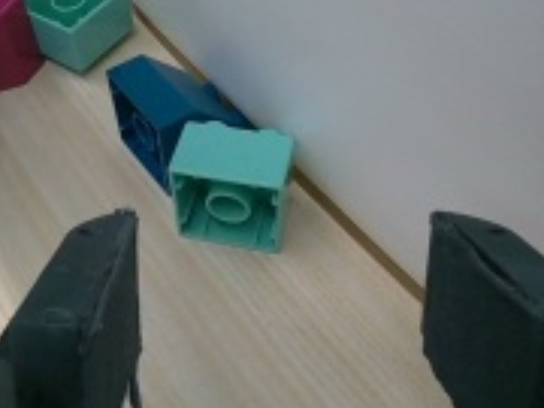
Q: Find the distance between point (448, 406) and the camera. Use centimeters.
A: 17.1 centimeters.
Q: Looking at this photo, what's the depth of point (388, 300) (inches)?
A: 7.5 inches, roughly.
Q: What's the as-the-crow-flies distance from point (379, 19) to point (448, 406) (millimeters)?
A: About 99 millimeters, straight-line.
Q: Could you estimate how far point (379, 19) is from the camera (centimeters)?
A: I'd estimate 13.8 centimeters.
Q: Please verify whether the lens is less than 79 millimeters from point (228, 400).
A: no
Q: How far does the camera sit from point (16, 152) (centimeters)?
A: Its depth is about 22.0 centimeters.
